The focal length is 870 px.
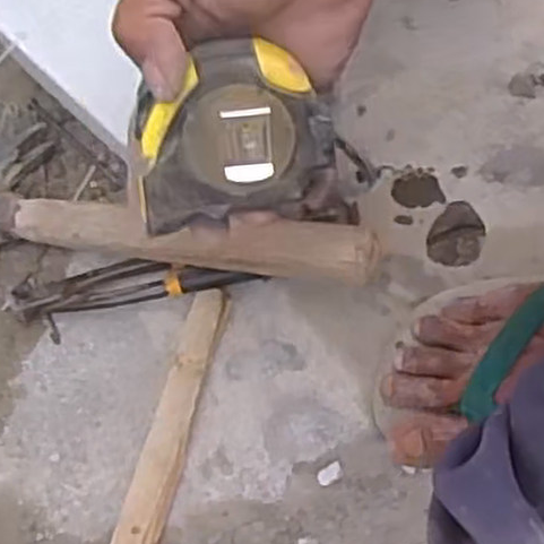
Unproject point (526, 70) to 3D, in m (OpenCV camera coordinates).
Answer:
(0.181, -0.141, 0.634)

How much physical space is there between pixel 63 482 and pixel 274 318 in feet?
0.570

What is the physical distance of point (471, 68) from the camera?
2.130 feet

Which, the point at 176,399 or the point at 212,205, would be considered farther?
the point at 176,399

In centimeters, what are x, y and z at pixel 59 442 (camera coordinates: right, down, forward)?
(-13.8, 11.2, 56.2)

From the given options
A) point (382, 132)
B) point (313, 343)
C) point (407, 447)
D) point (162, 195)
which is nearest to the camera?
point (162, 195)

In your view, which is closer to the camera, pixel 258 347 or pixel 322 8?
pixel 322 8

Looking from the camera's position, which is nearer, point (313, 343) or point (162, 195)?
point (162, 195)

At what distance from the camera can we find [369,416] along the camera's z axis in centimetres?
55.3

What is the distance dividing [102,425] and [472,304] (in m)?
0.250

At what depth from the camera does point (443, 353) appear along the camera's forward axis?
53.2 cm

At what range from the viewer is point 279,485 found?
538 mm

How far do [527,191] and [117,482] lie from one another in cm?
33.8

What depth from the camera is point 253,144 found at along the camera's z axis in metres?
0.412

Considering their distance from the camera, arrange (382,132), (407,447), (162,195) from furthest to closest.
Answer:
(382,132), (407,447), (162,195)

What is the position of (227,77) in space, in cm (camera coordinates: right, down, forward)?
(-1.9, -8.4, 40.0)

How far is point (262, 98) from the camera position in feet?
1.324

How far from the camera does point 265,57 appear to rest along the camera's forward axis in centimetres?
40.2

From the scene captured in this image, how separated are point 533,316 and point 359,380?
11.8cm

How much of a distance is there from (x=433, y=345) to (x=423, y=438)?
59 millimetres

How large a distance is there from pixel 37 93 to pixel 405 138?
271mm

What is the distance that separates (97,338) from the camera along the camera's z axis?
591 millimetres

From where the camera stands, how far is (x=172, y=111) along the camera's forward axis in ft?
1.325
